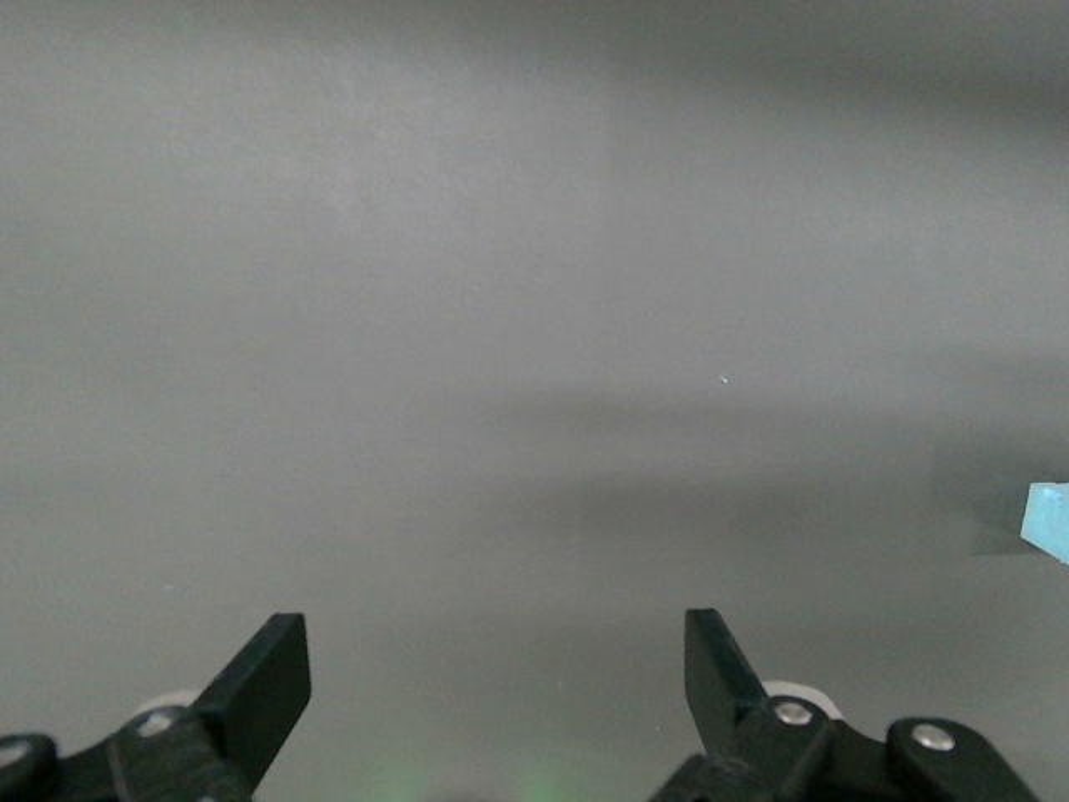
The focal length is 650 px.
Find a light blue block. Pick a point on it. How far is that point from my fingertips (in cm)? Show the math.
Where the fingertips would meet: pixel (499, 653), depth ≈ 16.4 cm
Light blue block: pixel (1044, 527), depth ≈ 61.5 cm
Ahead = object depth - fingertip depth = 61.5 - 16.4 = 45.1 cm
Right of the fingertips ≈ 49.5 cm
Down from the fingertips ≈ 5.2 cm
Total distance = √(ahead² + right² + down²) = √(45.1² + 49.5² + 5.2²) = 67.2 cm
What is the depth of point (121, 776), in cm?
9.4
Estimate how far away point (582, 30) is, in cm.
50.7
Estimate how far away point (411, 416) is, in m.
0.574
